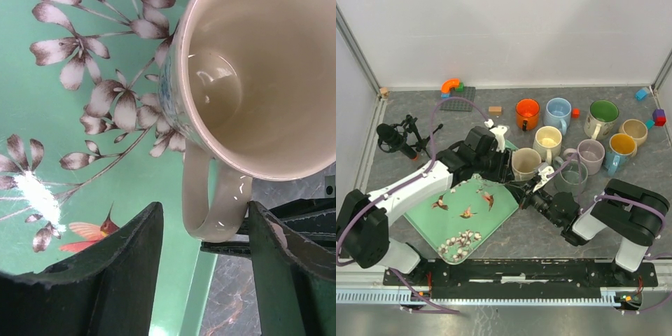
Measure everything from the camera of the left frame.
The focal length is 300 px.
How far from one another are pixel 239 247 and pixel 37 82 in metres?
0.180

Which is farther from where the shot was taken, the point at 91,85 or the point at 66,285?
the point at 91,85

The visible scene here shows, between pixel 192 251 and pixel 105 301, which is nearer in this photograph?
pixel 105 301

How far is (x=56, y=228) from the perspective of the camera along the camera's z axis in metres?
0.245

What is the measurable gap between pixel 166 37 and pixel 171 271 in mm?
200

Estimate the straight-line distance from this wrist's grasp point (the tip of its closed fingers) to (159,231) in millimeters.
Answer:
27

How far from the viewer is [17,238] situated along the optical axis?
240mm

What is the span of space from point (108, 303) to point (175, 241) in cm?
20.6

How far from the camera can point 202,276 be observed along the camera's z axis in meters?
0.275

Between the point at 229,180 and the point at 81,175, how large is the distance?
0.144 metres

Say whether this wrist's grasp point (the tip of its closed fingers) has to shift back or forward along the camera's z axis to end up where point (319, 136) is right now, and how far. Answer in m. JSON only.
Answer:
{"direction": "back", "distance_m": 0.029}

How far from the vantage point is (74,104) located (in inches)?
9.23

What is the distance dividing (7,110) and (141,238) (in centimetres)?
17.4

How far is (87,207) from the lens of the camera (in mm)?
248

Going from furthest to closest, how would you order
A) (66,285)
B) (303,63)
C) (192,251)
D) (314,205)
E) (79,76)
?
(192,251)
(79,76)
(314,205)
(303,63)
(66,285)

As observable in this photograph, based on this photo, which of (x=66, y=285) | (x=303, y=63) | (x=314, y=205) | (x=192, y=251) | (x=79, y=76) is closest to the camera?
(x=66, y=285)

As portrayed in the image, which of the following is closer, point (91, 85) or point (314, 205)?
point (314, 205)

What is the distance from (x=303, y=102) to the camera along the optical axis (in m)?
0.132

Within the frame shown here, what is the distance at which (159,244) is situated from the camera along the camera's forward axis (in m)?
0.137

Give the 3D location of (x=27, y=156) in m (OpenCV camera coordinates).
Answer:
(-0.100, -0.008, 0.233)

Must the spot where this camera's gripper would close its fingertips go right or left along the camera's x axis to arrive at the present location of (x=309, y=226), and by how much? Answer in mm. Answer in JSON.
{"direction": "right", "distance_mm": 50}

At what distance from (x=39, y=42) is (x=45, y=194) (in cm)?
10.8

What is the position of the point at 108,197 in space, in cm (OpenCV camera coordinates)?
(-4.7, 2.3, 25.0)

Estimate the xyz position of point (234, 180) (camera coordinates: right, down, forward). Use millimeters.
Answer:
(30, 6, 133)

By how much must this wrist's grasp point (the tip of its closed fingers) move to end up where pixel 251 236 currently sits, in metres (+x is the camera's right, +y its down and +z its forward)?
(0.019, 0.012, -0.016)

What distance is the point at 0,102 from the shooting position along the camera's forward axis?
224 mm

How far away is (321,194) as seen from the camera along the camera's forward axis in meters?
0.306
